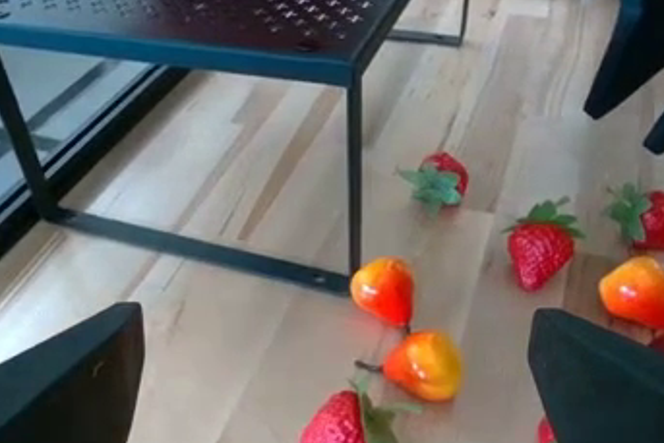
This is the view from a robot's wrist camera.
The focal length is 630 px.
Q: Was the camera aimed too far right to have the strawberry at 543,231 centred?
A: no
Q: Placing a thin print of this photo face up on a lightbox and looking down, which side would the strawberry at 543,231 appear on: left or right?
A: right
